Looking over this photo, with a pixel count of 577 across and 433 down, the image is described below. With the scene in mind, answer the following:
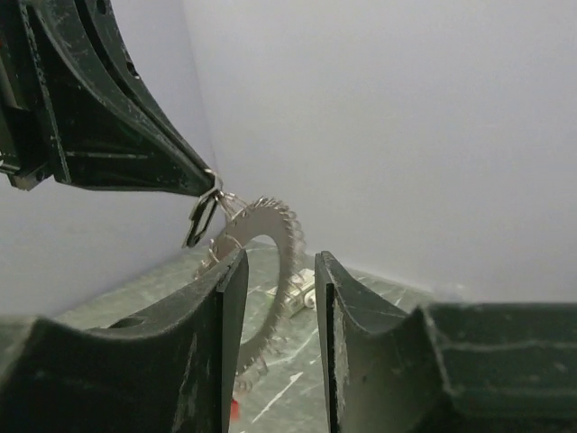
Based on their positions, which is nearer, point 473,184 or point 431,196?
point 473,184

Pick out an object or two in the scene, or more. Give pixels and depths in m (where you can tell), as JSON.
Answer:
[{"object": "toothed keyring", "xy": [286, 243]}, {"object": "black-headed key", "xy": [200, 219], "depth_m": 0.228}]

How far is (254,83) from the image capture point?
0.789 m

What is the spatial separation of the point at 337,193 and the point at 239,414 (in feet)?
1.473

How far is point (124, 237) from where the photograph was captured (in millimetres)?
819

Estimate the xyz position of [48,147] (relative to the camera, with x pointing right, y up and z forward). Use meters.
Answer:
(-0.136, 0.037, 0.193)

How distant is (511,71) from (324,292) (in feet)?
1.677

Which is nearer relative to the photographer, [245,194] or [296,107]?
[296,107]

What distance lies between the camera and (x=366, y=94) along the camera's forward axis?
627mm

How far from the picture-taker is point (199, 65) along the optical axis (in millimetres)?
885

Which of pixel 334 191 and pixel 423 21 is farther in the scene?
pixel 334 191

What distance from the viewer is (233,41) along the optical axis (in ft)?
2.574

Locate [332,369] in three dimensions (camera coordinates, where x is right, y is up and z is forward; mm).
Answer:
(10, -44, 99)

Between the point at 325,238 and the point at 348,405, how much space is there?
0.742m

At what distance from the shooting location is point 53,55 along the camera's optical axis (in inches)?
6.53

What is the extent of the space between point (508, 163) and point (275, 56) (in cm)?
48.1

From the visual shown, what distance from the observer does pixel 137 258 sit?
33.46 inches

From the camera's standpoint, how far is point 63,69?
17.1 cm
